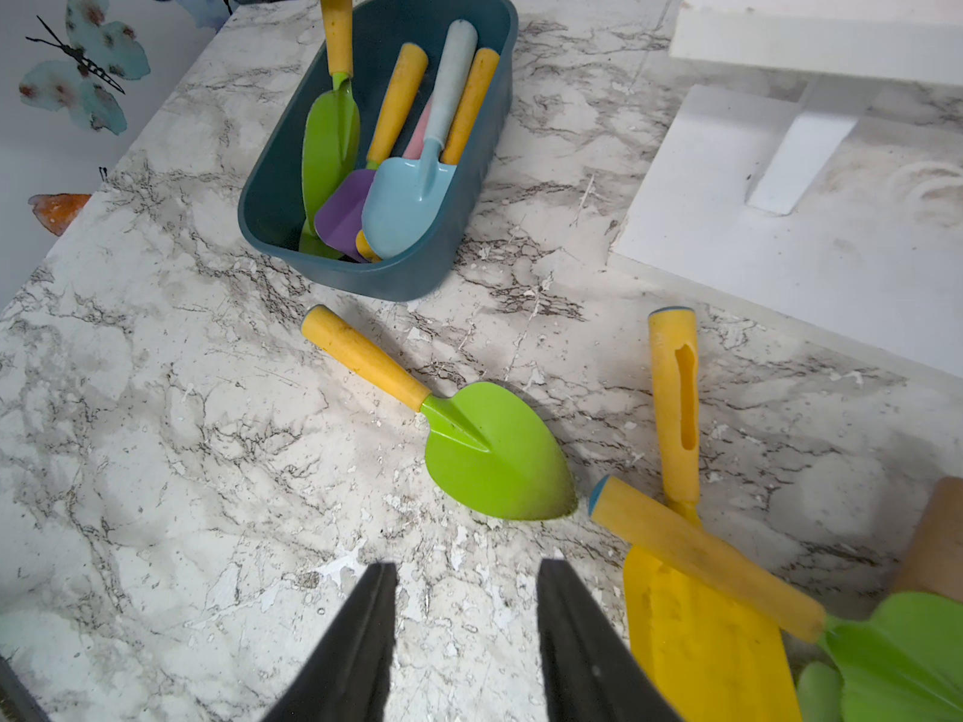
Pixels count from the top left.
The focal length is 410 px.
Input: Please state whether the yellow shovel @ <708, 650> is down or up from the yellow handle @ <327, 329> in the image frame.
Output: down
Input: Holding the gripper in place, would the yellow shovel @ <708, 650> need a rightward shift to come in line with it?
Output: No
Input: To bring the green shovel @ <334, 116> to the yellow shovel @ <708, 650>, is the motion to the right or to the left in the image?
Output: right
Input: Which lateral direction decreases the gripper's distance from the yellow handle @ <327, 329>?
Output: left
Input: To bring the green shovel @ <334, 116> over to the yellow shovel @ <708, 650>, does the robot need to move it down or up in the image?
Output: down
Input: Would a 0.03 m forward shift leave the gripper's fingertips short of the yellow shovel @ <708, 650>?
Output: Yes
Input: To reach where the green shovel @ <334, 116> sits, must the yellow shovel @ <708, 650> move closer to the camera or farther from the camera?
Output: farther
